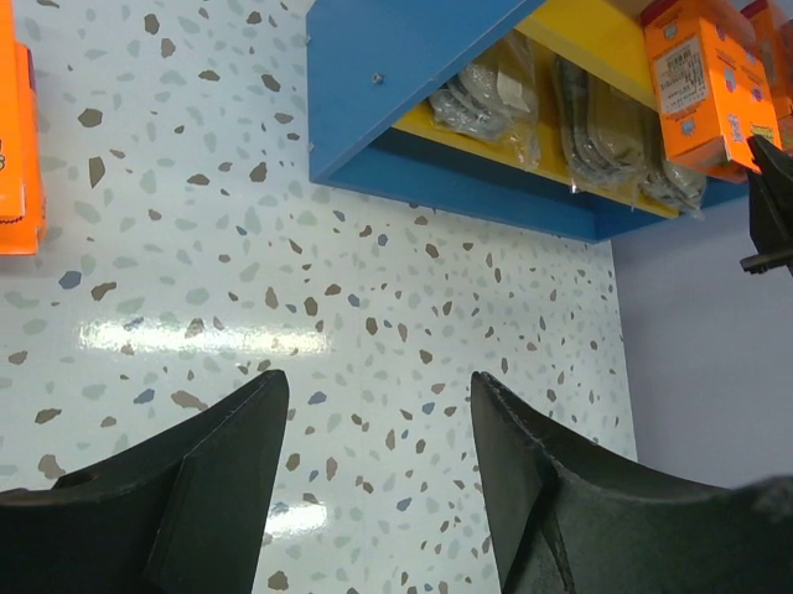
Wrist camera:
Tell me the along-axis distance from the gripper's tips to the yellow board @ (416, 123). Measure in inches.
About 11.8in along the axis.
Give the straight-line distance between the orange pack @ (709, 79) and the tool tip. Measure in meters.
I'd put it at 0.350m.
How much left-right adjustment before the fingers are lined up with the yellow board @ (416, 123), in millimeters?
Around 21mm to the right.
